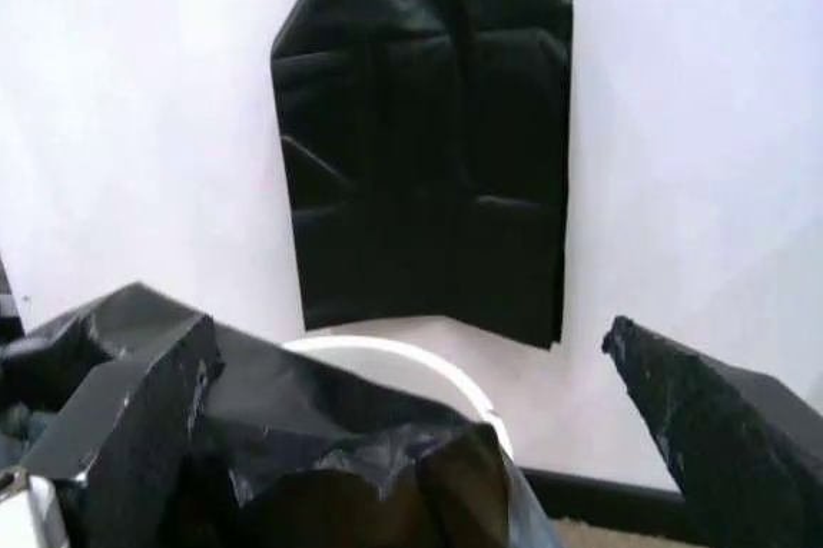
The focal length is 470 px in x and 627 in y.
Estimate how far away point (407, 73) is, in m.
0.465
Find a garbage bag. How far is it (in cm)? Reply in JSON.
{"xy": [420, 85], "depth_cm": 46.4}
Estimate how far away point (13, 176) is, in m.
0.738
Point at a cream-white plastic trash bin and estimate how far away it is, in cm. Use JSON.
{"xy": [401, 367], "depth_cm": 38.9}
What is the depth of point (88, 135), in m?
0.663
